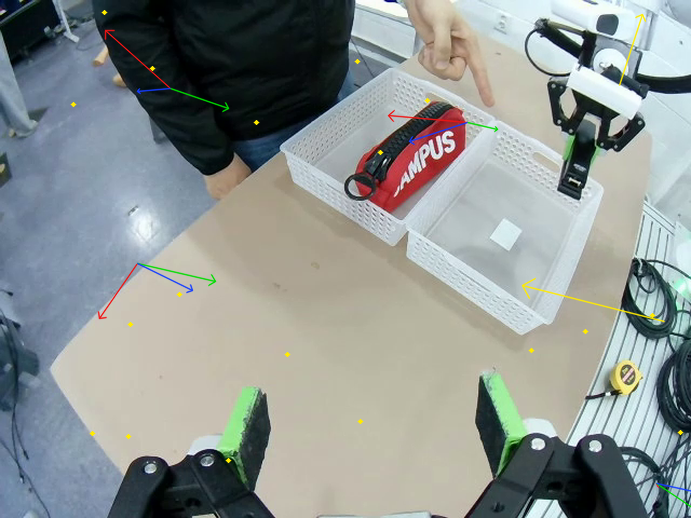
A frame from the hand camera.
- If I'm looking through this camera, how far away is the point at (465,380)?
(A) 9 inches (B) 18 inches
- (B) 18 inches
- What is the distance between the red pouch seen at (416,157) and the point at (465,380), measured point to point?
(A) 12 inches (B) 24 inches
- (A) 12 inches
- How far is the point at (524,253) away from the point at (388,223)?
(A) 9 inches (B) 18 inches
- (A) 9 inches
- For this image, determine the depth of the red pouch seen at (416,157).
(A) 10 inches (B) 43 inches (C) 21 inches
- (C) 21 inches
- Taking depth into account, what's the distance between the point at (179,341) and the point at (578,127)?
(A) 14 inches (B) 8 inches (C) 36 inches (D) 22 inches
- (D) 22 inches
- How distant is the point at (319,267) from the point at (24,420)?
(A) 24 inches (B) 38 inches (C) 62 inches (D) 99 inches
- (C) 62 inches
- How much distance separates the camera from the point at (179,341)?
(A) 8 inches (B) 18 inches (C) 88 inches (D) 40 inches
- (B) 18 inches
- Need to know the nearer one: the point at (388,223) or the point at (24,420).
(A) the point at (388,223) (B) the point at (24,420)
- (A) the point at (388,223)
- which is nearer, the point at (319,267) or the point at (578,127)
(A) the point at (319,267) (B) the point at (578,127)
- (B) the point at (578,127)
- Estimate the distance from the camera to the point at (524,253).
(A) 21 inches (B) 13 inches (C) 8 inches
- (A) 21 inches
